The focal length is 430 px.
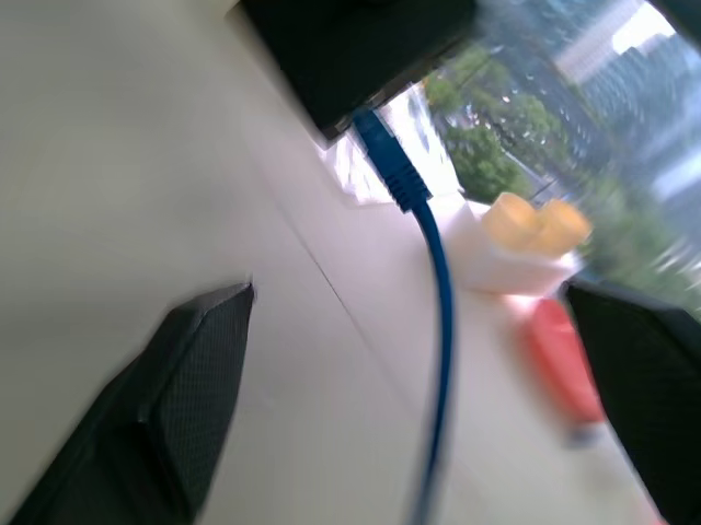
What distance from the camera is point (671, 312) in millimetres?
72

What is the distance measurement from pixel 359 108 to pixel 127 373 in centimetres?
7.4

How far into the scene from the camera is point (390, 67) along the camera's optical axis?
9.5 centimetres

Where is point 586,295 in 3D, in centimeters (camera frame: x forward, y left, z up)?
(9.0, -5.1, -0.7)

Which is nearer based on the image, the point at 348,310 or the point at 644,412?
the point at 644,412

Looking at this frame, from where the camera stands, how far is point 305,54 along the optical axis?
9.5 centimetres

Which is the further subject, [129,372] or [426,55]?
[426,55]

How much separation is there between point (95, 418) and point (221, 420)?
1.02 inches

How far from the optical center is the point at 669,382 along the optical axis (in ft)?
0.22

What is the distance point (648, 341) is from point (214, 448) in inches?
2.99

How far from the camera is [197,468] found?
6.8cm

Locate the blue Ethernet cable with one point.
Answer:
(443, 284)

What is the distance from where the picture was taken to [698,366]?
6.3 cm

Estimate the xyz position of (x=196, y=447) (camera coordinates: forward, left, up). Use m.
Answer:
(0.068, 0.024, -0.030)

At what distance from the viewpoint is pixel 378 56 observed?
0.09 m

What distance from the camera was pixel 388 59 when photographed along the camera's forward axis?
9.4cm
